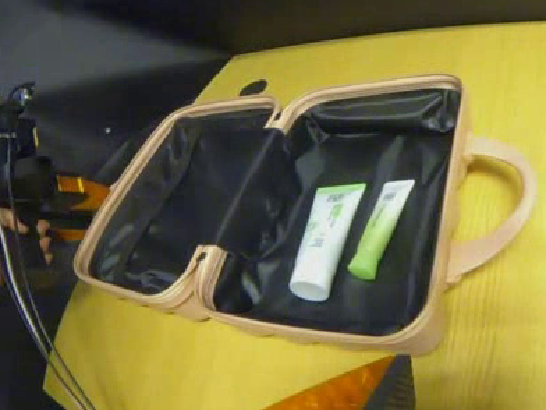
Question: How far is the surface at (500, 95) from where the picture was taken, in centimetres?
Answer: 47.8 cm

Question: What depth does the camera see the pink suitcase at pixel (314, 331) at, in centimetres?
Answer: 35.1 cm

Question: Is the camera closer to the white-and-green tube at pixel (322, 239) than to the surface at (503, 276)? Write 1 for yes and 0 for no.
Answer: 0

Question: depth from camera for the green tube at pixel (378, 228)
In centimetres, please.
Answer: 40.7 cm

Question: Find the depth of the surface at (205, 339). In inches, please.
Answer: 18.2 in

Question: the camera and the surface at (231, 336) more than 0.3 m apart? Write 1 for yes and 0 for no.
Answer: 1

